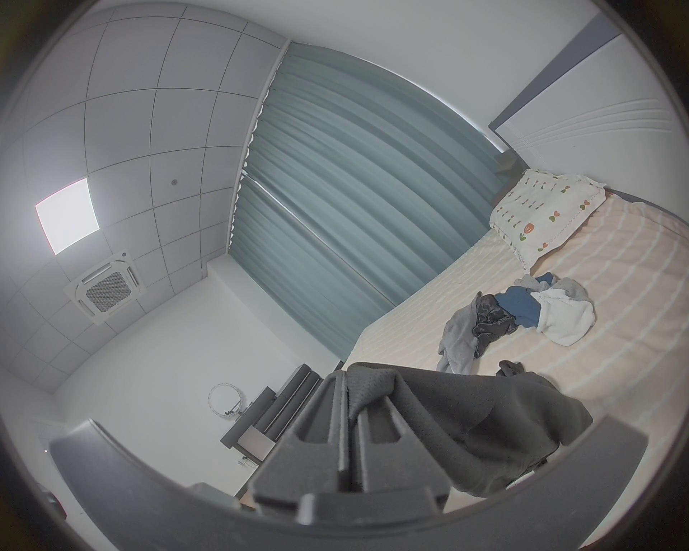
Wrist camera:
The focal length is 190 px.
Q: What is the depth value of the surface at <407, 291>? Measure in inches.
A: 74.5 inches
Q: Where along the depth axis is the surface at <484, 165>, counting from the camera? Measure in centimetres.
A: 107.0 centimetres
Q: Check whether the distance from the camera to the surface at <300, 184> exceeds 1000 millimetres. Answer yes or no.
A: yes
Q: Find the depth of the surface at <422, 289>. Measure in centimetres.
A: 140.7 centimetres
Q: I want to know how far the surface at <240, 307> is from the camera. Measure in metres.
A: 2.899 metres
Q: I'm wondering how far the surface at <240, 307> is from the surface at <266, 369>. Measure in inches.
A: 43.7 inches
